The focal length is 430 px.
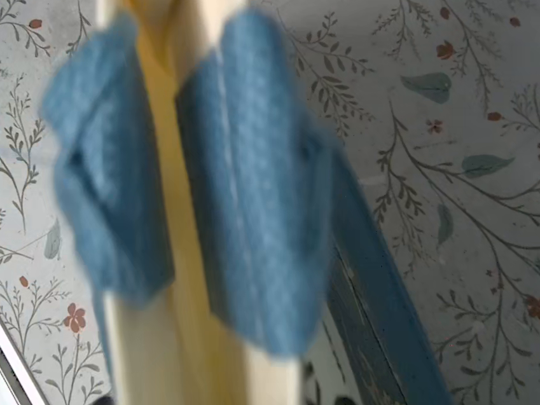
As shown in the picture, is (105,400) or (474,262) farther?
(474,262)

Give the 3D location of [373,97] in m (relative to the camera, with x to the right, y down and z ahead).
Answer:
(0.070, -0.069, 0.303)

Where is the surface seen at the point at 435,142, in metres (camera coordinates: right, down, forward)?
(0.110, -0.039, 0.300)

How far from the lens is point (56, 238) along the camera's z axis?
0.314m

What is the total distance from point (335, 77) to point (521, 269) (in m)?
0.169

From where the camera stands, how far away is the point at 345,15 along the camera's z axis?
305 millimetres

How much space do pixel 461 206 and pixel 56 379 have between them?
1.018 feet

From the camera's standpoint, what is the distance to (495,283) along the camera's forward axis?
297mm

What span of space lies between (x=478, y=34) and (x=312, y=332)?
290mm

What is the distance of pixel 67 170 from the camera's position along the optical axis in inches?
2.72

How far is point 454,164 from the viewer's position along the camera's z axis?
0.982 ft

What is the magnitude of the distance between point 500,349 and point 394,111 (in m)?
0.158

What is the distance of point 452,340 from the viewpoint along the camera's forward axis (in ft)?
0.975

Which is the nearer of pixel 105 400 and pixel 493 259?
pixel 105 400

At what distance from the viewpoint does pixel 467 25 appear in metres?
0.301

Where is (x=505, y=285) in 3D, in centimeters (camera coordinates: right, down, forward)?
(14.9, 4.8, 29.6)

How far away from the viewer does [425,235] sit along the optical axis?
0.983 feet

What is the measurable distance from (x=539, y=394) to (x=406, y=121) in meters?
0.180

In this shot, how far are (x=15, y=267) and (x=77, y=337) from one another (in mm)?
70

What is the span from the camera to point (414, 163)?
30.1 centimetres
